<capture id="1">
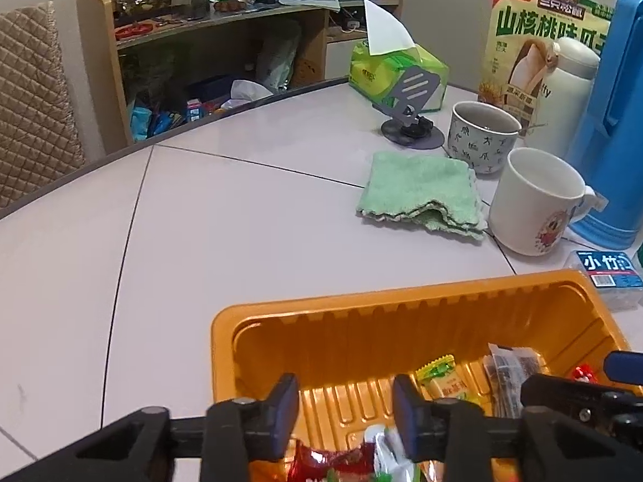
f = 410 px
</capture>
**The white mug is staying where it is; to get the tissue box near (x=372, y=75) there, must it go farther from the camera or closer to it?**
Closer.

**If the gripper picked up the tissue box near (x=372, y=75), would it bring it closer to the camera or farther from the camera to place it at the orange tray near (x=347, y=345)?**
Closer.

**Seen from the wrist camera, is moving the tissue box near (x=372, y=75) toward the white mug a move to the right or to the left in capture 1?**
Right.

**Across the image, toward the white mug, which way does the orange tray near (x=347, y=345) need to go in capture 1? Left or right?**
Right.

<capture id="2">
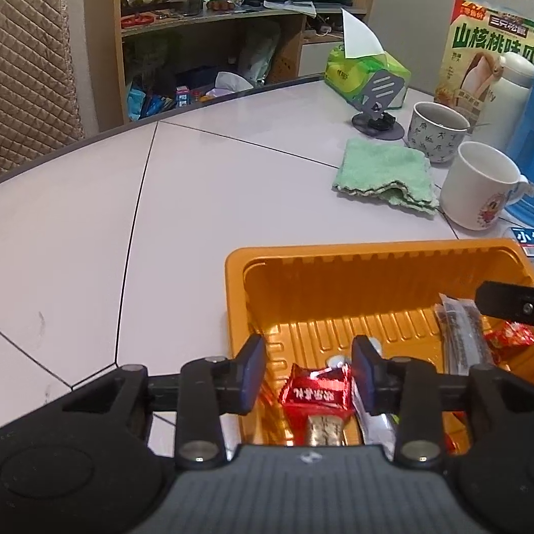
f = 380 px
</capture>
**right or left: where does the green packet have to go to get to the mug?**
Right.

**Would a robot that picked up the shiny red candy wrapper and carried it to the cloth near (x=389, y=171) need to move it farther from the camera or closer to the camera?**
Farther.

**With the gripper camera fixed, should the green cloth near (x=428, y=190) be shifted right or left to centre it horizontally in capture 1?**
Left.

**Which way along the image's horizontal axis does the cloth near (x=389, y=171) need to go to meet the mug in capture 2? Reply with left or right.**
Right.

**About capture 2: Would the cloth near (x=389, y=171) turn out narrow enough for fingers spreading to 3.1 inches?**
No.

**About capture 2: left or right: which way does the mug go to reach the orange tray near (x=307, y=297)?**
Left.

